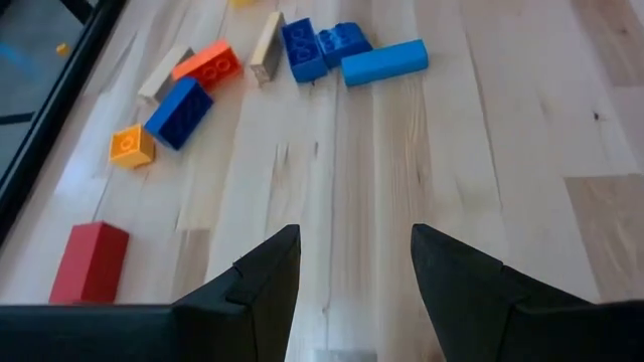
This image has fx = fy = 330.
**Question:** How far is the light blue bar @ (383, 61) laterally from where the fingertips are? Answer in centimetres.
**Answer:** Right 4.2cm.

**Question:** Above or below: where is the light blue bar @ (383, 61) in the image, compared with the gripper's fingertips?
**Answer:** Above.

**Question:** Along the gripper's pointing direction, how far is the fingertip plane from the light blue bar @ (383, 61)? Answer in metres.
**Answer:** ~0.216m.

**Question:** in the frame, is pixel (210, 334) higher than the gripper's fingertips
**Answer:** No.

